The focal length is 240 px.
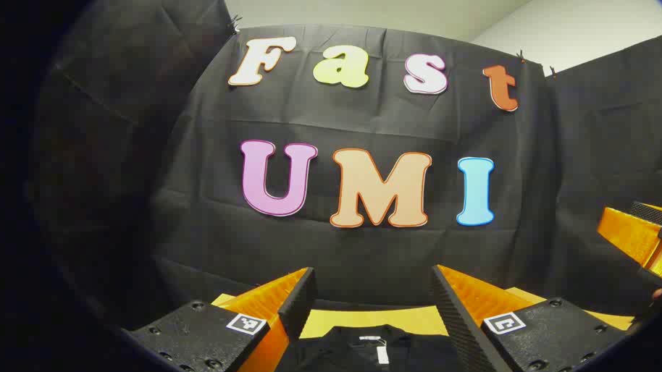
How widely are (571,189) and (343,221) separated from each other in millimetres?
825

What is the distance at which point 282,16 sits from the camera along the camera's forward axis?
1.684 metres

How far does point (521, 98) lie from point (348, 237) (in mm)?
917

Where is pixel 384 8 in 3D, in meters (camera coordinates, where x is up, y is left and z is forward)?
(1.795, -0.384, 1.427)

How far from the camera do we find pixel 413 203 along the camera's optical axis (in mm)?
711

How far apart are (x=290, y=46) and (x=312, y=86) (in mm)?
305

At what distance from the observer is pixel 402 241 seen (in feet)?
2.340

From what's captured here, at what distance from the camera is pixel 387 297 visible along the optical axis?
726mm

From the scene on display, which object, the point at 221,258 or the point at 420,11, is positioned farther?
the point at 420,11

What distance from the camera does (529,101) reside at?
598 mm

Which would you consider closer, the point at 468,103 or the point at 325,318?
the point at 325,318

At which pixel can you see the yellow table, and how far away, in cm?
(365, 319), 58.5 cm

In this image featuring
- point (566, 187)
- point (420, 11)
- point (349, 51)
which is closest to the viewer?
point (566, 187)

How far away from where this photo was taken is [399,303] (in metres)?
0.723

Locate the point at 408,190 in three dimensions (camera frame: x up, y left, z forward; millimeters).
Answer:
(-21, -248, 715)

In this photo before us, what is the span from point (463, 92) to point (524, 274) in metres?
0.832

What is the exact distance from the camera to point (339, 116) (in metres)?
0.784

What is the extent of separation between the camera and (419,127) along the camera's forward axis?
72.7 centimetres

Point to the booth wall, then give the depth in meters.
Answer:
[361,243], 0.731 meters
